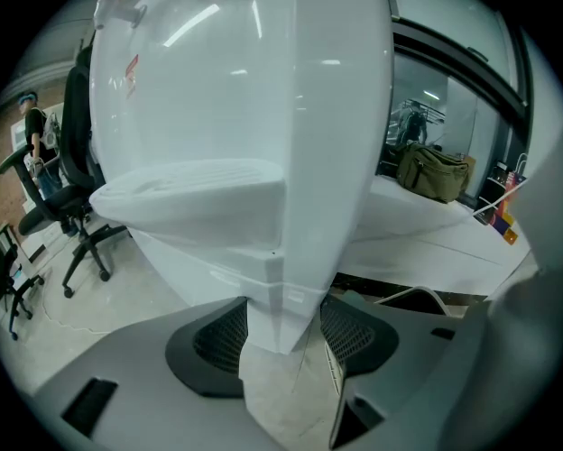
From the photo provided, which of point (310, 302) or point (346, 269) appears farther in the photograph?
point (346, 269)

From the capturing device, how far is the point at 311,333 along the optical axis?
1.144 ft

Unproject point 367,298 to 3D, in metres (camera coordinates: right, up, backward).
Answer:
(0.327, -0.276, -0.430)

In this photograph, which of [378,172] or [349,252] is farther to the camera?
[378,172]

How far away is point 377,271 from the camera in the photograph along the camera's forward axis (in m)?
0.38

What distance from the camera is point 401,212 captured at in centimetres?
27.9

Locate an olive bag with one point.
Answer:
(433,172)

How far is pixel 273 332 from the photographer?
0.12 m

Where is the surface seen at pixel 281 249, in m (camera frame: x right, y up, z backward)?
(0.000, -0.011, -0.063)

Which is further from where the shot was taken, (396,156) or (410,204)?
(396,156)

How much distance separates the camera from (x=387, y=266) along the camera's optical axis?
360mm

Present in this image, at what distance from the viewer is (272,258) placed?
6.7cm

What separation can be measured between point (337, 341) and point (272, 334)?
0.299ft

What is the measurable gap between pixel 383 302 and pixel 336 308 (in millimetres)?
270

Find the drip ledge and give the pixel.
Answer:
(190, 191)

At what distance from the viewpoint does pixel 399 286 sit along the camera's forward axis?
37.6cm

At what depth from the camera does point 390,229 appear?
1.009 ft

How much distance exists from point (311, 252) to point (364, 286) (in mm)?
517

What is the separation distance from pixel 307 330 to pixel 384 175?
2.123 feet
